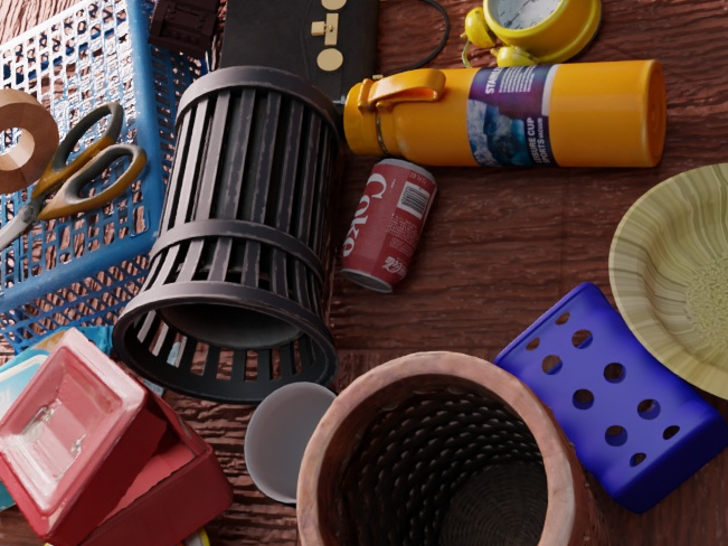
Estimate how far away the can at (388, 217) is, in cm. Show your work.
Edges: (410, 162), (365, 287)
Actual size across the line of sight ≈ 10.5 cm
Size in pixels = √((410 - 365)² + (287 - 162)²) = 133 px
Focal length ≈ 1030 px
Distance from the camera = focal length · actual size / size in pixels = 1030 · 10.5 / 133 = 81.3 cm
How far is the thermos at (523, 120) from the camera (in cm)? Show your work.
Edges: (342, 114), (666, 114)
Actual size across the line of sight ≈ 24.4 cm
Size in pixels = 666 - 342 = 324 px
Distance from the camera = focal length · actual size / size in pixels = 1030 · 24.4 / 324 = 77.6 cm
